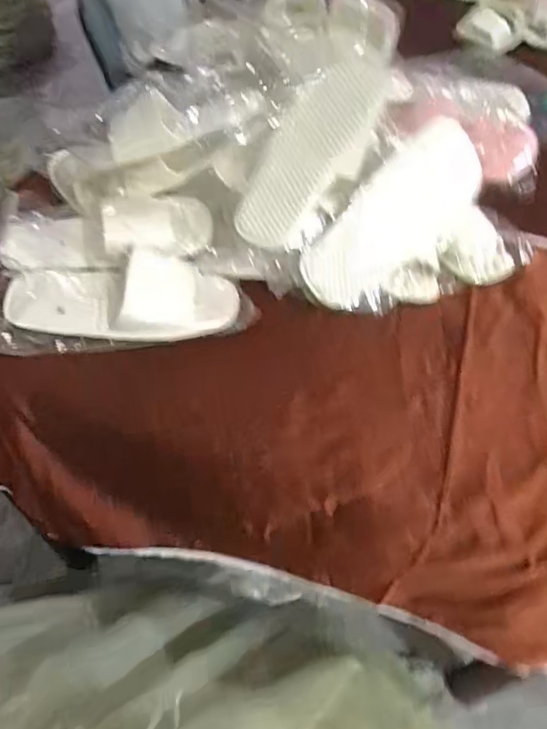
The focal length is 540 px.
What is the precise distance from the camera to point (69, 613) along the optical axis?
53.6 cm

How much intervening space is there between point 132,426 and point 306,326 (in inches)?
9.16

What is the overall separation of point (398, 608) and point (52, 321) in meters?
0.561

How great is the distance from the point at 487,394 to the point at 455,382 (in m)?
0.038

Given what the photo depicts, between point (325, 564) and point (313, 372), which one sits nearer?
point (313, 372)

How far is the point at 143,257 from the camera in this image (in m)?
0.674

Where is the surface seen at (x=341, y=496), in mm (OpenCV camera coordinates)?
(69, 134, 549)

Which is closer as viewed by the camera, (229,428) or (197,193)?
(229,428)

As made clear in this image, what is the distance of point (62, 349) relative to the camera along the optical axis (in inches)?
24.75

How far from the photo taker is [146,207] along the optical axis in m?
0.708

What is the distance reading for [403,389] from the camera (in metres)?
0.617

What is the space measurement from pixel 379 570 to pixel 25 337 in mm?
489

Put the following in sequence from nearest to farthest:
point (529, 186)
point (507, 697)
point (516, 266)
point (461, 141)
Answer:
point (461, 141)
point (516, 266)
point (529, 186)
point (507, 697)

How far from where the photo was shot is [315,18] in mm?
783

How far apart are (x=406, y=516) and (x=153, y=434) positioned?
29.3 cm

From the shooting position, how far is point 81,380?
61.5 centimetres

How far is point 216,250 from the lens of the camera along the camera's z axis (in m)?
0.700

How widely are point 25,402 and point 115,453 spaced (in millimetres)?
116

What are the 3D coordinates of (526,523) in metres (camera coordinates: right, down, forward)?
(0.241, 0.152, 0.517)

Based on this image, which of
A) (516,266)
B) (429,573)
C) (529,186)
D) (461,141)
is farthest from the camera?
(529,186)

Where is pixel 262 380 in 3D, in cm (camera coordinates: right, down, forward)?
(-1.2, 1.9, 61.7)

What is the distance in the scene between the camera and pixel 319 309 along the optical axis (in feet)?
2.137

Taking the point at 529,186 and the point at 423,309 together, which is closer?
the point at 423,309
